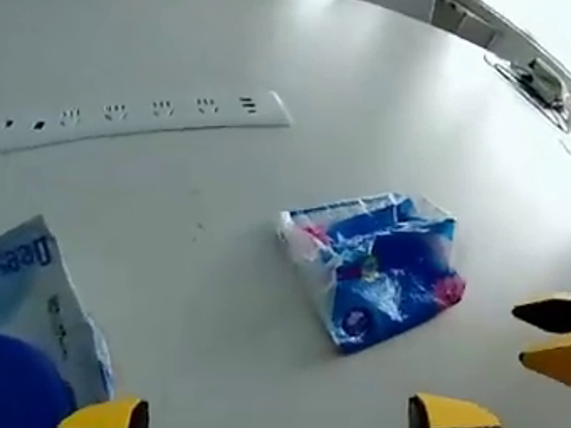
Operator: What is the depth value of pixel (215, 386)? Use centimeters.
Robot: 16.9 cm.
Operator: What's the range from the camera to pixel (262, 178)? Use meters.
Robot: 0.279 m.
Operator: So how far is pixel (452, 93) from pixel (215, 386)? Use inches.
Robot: 24.8 in.
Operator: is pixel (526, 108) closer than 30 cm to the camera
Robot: No.
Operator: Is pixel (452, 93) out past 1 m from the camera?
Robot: No.
